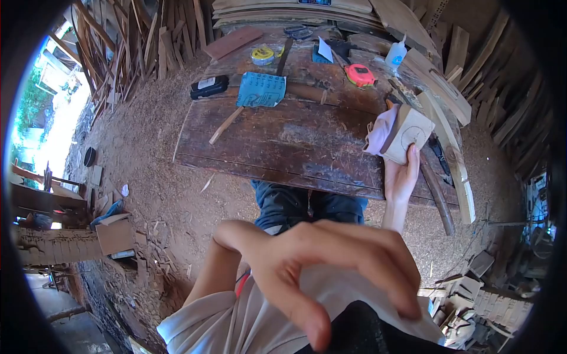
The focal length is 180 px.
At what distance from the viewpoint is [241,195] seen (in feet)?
4.094

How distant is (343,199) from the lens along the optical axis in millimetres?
601

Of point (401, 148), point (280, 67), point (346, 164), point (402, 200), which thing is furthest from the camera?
point (280, 67)

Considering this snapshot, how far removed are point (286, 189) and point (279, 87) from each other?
0.339 m

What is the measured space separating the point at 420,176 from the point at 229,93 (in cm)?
50.9

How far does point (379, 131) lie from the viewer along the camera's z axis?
0.805 feet

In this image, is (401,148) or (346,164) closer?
(401,148)

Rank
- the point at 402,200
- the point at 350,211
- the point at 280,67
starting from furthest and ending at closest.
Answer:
the point at 350,211 > the point at 280,67 > the point at 402,200

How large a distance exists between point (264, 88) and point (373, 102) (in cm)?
26.4

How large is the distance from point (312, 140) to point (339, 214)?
0.285 metres

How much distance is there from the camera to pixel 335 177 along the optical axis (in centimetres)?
36.4

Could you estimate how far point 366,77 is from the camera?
36.6 centimetres

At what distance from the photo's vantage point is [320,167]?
36.4cm

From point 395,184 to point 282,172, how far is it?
0.746 feet

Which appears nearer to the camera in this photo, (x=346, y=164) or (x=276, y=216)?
(x=346, y=164)

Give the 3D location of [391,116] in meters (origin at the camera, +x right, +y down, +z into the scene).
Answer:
(0.178, -0.107, 0.256)

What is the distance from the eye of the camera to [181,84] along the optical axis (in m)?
1.365

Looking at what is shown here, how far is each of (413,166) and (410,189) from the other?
0.145ft

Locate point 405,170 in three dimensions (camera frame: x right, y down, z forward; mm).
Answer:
(229, -17, 294)

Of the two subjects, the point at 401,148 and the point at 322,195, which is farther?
the point at 322,195

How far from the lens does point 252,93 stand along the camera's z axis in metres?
0.381

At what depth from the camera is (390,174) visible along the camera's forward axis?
315 millimetres

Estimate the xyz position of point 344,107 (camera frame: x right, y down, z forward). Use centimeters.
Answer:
(13.5, -17.0, 38.5)
